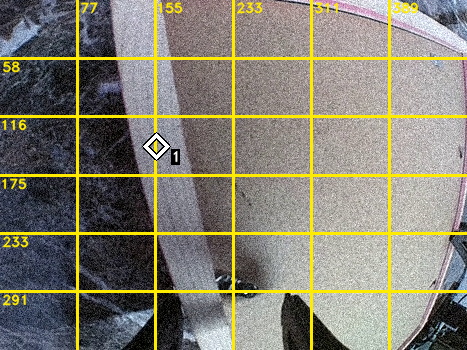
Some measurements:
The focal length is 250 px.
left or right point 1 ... left
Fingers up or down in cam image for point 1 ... up
